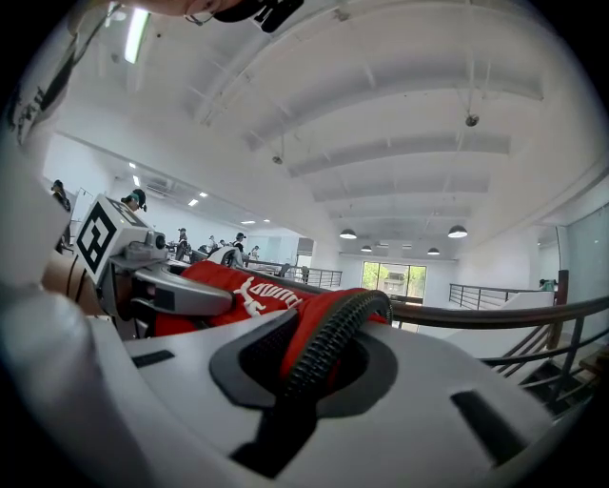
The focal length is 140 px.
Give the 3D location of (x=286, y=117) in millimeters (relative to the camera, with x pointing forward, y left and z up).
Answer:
(2278, 383, 2382)

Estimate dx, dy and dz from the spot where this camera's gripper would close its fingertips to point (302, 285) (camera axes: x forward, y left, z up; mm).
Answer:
(775, 21, -231)

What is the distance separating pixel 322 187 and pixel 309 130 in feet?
7.524

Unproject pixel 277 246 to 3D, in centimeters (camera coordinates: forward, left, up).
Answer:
(693.8, 143.3, -29.4)

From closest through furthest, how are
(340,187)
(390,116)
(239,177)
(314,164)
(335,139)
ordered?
(390,116) < (335,139) < (239,177) < (314,164) < (340,187)

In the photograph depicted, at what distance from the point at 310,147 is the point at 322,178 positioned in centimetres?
129.3

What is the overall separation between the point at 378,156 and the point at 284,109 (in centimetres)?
222.0

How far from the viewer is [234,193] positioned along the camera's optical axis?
317.3cm

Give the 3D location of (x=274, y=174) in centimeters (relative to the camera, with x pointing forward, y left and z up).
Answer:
(389.6, 92.9, 189.6)

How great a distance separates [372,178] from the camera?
12.465 feet

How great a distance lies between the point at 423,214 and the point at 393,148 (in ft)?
9.789

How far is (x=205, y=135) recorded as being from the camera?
221.0 centimetres

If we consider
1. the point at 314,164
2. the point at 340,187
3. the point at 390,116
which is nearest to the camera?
the point at 390,116

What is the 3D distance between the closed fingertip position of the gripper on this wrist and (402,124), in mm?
3413

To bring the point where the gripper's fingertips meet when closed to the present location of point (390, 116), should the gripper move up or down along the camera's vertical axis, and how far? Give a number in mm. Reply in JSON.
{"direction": "up", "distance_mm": 2283}

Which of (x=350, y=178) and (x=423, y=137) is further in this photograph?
(x=350, y=178)

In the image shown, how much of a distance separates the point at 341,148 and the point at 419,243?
220.58 inches

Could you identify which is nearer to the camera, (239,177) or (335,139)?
(335,139)

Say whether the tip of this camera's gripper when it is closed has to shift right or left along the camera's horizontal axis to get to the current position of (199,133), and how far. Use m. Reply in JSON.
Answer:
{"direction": "left", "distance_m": 2.172}

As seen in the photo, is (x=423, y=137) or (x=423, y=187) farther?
(x=423, y=187)

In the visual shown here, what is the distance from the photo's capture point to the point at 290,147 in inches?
125.25

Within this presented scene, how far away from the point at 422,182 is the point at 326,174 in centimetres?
283.5

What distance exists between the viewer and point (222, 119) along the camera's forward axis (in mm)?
2186

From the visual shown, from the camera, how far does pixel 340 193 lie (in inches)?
190.44

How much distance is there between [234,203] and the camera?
3.239 metres

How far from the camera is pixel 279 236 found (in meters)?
7.015

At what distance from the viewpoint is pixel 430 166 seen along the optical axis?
2.633 meters
